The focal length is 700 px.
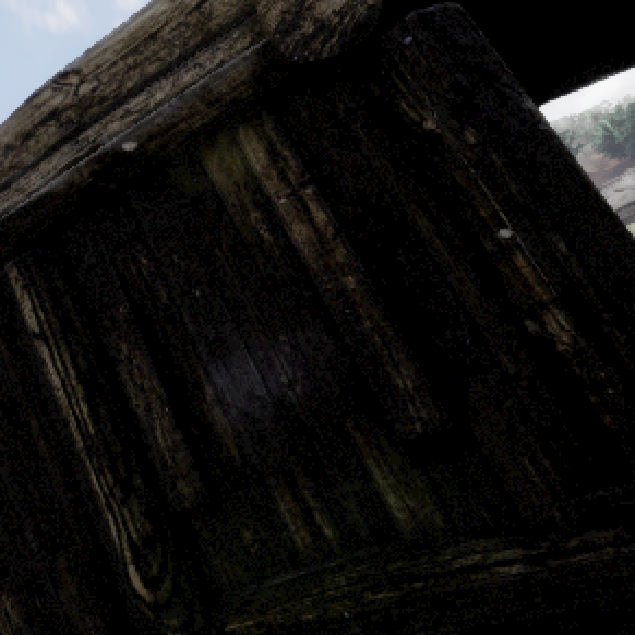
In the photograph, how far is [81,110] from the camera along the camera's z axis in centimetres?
366

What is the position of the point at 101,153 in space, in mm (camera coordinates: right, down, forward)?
(-1146, -870, 3513)

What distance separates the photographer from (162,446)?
3441 mm

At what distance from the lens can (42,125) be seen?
12.4 ft

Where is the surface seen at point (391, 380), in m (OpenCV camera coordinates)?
(0.29, 0.25, 2.99)

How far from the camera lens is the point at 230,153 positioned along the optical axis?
11.0ft

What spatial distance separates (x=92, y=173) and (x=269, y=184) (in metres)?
1.03

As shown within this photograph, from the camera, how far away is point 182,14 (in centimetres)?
338

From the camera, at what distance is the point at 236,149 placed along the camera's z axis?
10.9 ft

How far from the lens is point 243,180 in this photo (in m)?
3.33

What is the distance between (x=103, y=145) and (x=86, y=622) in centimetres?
253

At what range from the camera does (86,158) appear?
3548mm

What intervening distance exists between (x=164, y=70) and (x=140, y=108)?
230 millimetres

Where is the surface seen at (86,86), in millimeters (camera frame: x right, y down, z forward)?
(-1286, -1287, 3646)

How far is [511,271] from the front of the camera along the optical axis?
2862mm
